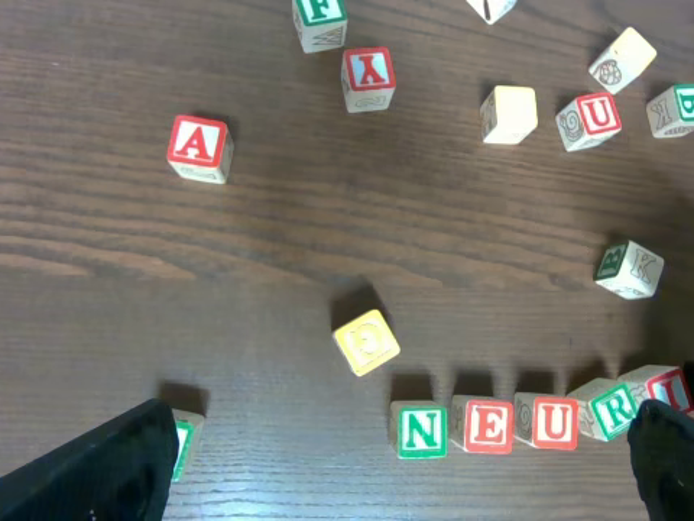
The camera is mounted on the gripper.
**Question:** To slide the pale cube at pixel (629,55) until it touches the yellow-sided cube at pixel (365,339), which way, right or left, must the pale cube at pixel (629,55) be pushed as seen in the image?
**Answer:** left

**Question:** If the photo is revealed on screen with a downward wipe, which of the yellow-sided cube at pixel (365,339) or the pale cube at pixel (629,55) shows up first?
**Answer:** the pale cube

**Question:** If the photo is trimmed a little at a time from the bottom, which of the yellow-sided cube at pixel (365,339) or the pale cube at pixel (629,55) gets cut off first?
**Answer:** the yellow-sided cube

**Question:** In a left-to-right mirrored copy of this picture, which half holds the pale cube at pixel (629,55): right or left?
**Answer:** left

